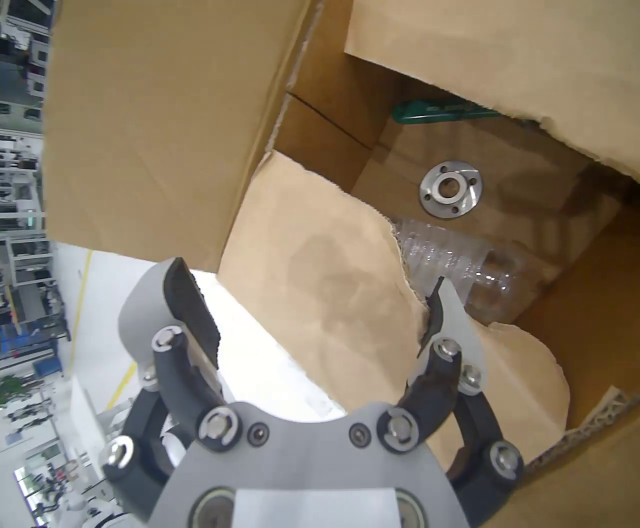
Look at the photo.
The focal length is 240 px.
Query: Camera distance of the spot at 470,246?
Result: 23.7 cm
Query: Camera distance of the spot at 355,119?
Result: 21.8 cm
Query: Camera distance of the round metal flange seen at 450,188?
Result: 23.9 cm
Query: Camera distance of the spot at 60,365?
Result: 435.1 cm
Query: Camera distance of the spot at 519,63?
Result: 10.2 cm
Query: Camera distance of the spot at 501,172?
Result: 21.4 cm
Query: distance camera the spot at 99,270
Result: 252.1 cm
